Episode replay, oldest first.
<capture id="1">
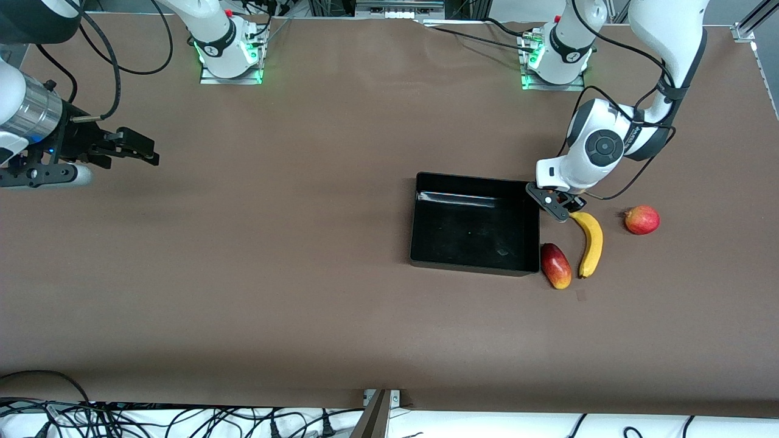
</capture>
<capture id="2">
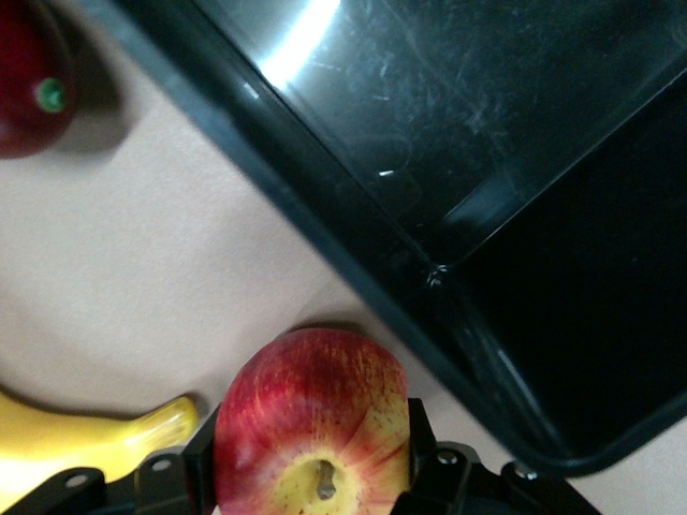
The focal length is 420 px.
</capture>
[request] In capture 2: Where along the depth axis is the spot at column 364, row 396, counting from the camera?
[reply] 12.3 cm
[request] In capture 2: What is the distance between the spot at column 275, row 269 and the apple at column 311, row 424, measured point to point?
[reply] 6.8 cm
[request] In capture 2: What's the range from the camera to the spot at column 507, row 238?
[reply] 15.3 cm
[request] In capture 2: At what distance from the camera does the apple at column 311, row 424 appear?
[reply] 11.6 cm
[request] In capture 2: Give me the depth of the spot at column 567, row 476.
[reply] 7.5 cm
